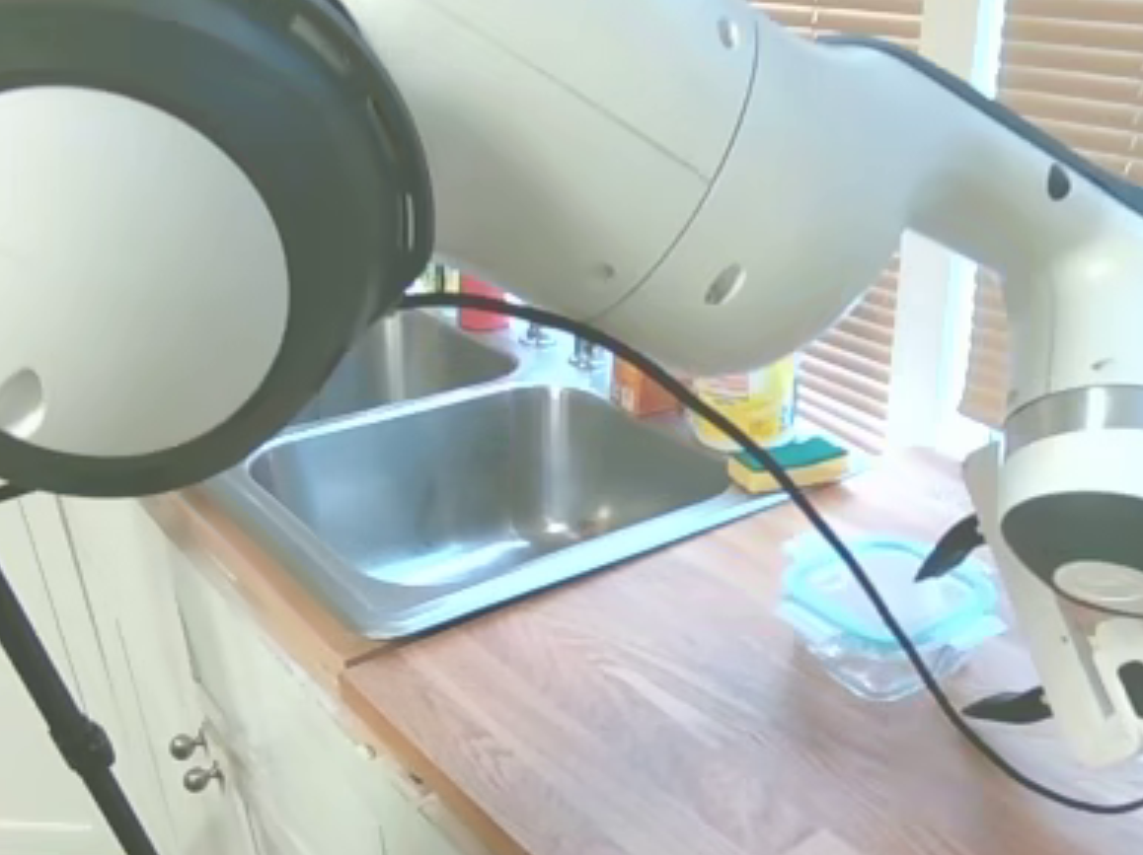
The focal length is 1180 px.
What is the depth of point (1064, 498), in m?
0.461
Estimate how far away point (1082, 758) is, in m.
0.654
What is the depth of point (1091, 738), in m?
0.644
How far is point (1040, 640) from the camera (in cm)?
66.3
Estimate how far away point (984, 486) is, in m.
0.677
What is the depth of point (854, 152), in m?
0.324
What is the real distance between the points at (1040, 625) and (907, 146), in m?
0.368
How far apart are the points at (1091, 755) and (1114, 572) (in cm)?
20.7
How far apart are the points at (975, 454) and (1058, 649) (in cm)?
12.1
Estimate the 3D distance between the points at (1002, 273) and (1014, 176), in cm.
7.3
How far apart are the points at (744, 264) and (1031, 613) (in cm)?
40.6
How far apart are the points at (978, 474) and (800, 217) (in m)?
0.391
